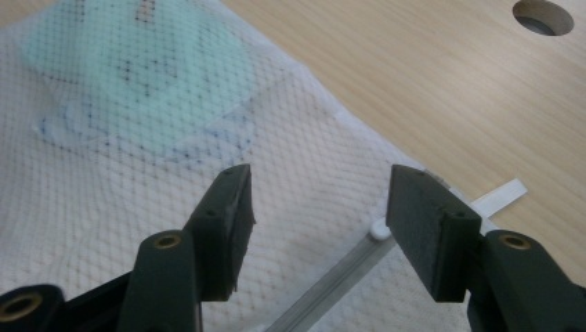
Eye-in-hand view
between the spot at (346, 90) and the spot at (487, 198) which is further from camera
The spot at (346, 90), I'd say.
In this picture, how far from the camera is the spot at (326, 194)?
17.6 cm or so.
What distance is the spot at (116, 180) from the camera at?
Looks like 17.8 cm.
Give me the depth of the spot at (324, 257).
15.9 cm from the camera.
Which one's nearer, the spot at (433, 36) or the spot at (282, 313)?
The spot at (282, 313) is closer.
How distant is the spot at (116, 180) from the spot at (487, 198)?
Just about 22.0 cm.
What is the direct line distance between the spot at (346, 90) and the spot at (433, 36)?
That's roughly 9.5 cm.
